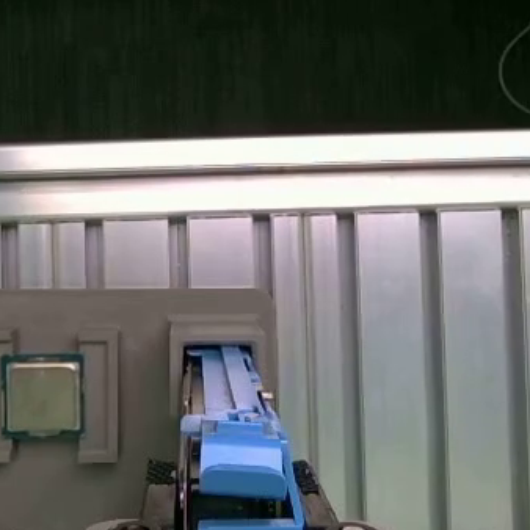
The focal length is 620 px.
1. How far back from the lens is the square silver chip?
0.270 m
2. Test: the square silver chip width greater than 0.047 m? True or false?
False
